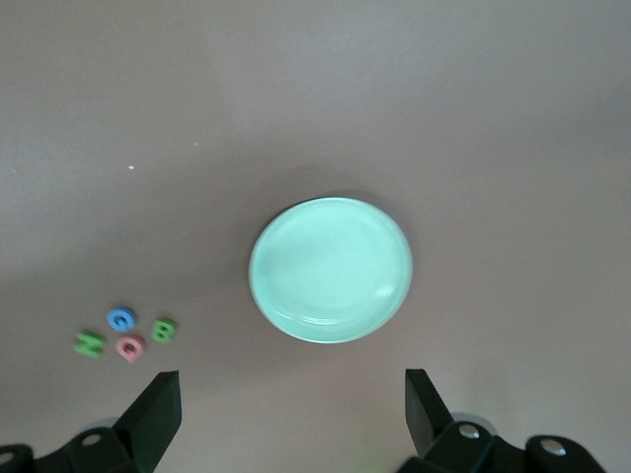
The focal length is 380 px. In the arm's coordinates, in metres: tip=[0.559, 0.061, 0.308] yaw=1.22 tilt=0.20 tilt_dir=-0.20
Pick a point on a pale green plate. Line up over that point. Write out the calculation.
Pale green plate: at (332, 269)
Going straight down, the gripper lands at: (297, 208)
Error right in the picture ≈ 0.043 m
Error up in the picture ≈ -0.088 m
Picture right, in the arm's axes = (cos(yaw), sin(yaw)) = (cos(1.22), sin(1.22)) = (0.344, 0.939)
Picture up, in the arm's axes = (-sin(yaw), cos(yaw)) = (-0.939, 0.344)
Move = error right × picture right + error up × picture up = 0.043 × (0.344, 0.939) + (-0.088) × (-0.939, 0.344) = (0.097, 0.010) m
New position = tip + move = (0.559, 0.061) + (0.097, 0.010) = (0.656, 0.071) m
Length of the move = √(0.097² + 0.010²) = 0.098 m
Lined up before moving (within 0.02 m)? 0.098 ≥ 0.02, so no
